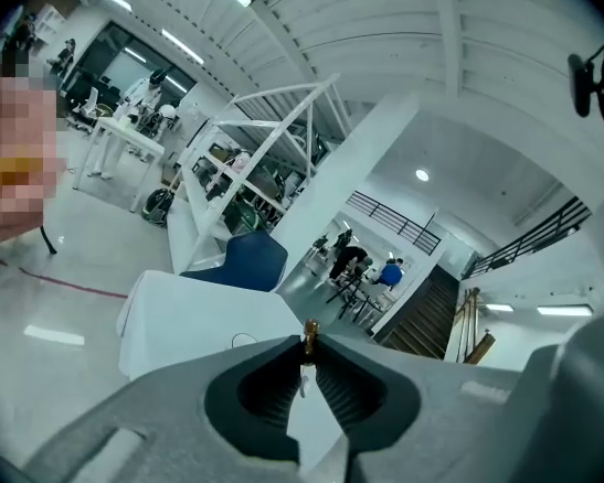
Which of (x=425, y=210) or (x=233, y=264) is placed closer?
(x=233, y=264)

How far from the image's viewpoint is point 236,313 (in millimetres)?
537

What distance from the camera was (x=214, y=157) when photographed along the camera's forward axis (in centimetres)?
153.3

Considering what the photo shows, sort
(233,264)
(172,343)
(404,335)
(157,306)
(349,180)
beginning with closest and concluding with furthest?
(172,343), (157,306), (233,264), (349,180), (404,335)

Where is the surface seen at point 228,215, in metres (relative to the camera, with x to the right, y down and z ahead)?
(-0.669, -0.241, 1.456)

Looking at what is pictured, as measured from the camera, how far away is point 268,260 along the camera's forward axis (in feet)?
3.585

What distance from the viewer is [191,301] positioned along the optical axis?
0.443m

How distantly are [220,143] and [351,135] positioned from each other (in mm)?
1779

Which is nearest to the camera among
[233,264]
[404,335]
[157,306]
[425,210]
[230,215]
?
[157,306]

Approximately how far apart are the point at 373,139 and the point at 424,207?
632.8 centimetres

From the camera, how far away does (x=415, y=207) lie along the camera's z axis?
590.4cm

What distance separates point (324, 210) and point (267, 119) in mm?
1745

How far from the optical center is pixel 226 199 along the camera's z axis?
1008mm

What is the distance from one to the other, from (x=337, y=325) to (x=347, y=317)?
1.628 ft

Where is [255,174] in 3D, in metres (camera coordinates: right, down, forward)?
(-0.371, -0.538, 1.287)

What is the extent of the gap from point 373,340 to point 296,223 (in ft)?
7.641

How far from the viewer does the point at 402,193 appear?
620.4cm

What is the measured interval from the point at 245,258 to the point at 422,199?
735.9cm

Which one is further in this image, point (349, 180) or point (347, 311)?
point (347, 311)

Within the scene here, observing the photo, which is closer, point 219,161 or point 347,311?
point 219,161

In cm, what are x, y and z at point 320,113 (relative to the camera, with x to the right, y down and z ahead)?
(14.9, -111.7, 126.1)

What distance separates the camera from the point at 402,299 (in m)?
2.310

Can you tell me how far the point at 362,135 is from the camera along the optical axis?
1214mm
